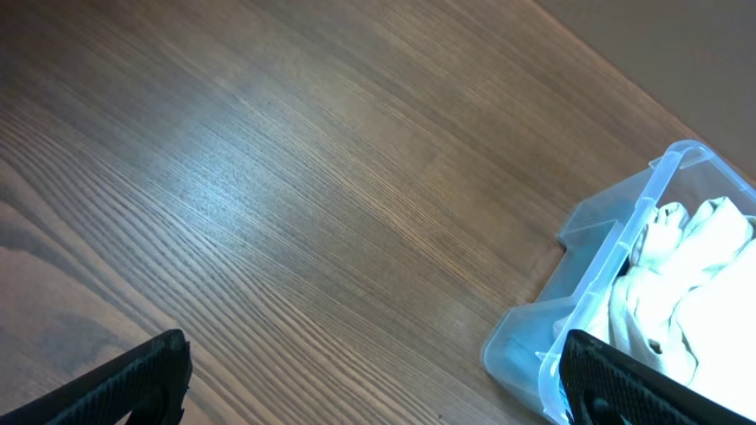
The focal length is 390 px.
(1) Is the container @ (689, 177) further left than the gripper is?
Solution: Nope
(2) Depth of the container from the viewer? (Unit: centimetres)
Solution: 35.1 centimeters
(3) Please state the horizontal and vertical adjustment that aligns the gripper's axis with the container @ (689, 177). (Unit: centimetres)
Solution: Right by 28.8 centimeters, then down by 5.3 centimeters
